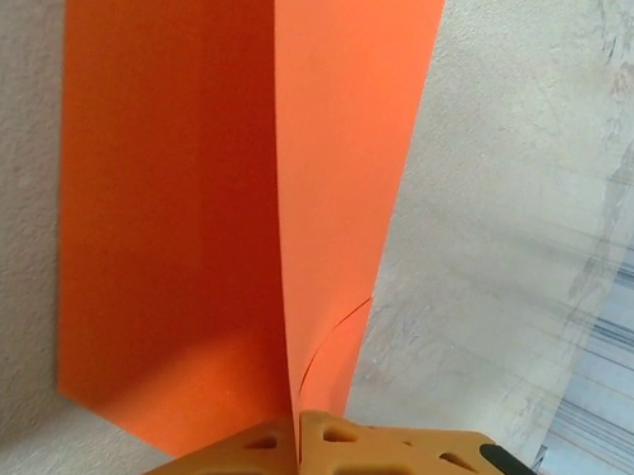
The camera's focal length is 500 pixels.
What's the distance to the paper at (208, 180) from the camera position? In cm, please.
7.6
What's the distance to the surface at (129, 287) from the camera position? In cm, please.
7.7
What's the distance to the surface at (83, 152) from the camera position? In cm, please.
7.1
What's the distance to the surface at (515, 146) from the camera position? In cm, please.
21.1
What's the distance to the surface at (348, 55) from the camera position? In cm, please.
9.9
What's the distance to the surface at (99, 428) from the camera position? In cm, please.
9.5
